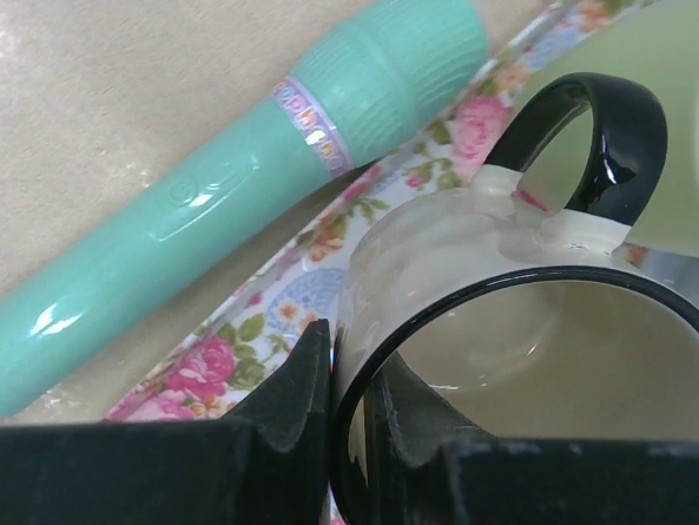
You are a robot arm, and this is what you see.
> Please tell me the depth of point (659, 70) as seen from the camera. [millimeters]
130 mm
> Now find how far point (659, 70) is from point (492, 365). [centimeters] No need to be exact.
9 cm
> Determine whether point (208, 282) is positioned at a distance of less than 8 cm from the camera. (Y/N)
N
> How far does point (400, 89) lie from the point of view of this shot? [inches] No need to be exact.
6 in
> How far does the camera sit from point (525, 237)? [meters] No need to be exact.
0.10 m
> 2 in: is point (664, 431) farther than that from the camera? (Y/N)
Y
